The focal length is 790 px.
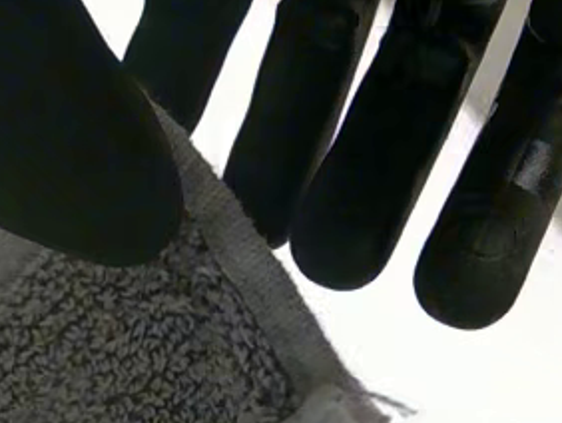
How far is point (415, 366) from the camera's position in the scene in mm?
464

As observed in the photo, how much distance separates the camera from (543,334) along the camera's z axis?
0.576m

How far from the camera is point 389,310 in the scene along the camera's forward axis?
0.484 meters

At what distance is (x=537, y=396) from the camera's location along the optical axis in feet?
1.720

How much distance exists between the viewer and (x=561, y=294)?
0.628m
